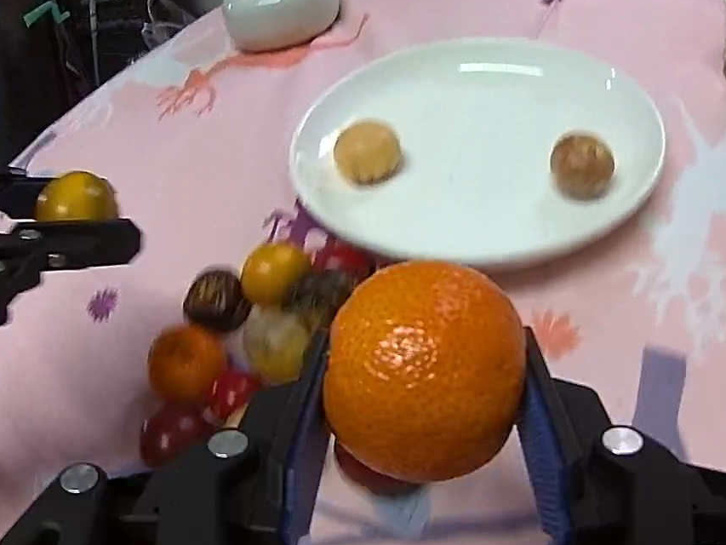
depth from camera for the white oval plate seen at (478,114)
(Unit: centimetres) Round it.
41 cm
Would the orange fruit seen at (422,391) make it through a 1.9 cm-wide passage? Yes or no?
no
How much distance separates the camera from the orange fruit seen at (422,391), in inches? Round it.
3 in
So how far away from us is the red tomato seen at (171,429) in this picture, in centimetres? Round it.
21 cm
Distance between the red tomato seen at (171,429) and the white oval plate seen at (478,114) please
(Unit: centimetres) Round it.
31 cm
